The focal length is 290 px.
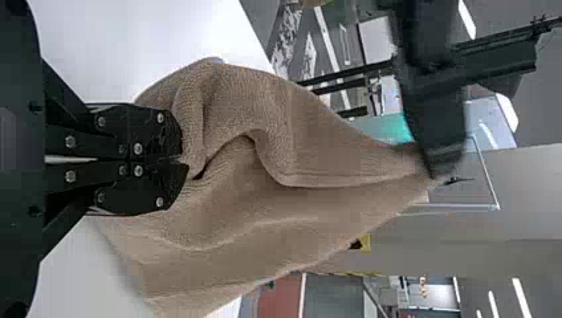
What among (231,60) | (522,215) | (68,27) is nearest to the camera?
(68,27)

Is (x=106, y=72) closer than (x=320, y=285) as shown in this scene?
Yes

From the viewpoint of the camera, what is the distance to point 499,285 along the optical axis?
6.241m

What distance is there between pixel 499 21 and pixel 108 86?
587.5 centimetres

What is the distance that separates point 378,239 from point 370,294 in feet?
18.457

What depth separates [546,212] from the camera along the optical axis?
5.621 feet

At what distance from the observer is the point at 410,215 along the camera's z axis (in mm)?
1897

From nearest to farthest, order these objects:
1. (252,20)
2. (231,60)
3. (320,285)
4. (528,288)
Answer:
1. (231,60)
2. (252,20)
3. (320,285)
4. (528,288)

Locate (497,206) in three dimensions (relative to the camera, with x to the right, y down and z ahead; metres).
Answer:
(1.229, 0.279, 1.650)

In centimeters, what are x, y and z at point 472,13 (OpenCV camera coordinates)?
(357.5, -275.1, 544.3)

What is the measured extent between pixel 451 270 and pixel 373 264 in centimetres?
60.0

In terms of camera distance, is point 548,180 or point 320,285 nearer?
point 548,180

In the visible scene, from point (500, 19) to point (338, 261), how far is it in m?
4.638

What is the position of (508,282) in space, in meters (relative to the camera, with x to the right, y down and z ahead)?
(4.390, 2.466, 5.616)

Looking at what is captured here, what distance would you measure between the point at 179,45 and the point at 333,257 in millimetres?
2228

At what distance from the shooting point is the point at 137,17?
36.3cm

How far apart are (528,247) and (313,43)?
152.36 inches

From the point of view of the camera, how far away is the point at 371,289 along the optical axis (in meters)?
6.740

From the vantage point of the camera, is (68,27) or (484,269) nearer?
(68,27)

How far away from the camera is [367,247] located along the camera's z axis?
206.6 centimetres

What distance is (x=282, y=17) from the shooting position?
11.013 feet

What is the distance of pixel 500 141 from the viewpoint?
2192 millimetres

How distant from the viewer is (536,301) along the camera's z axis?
4.226m
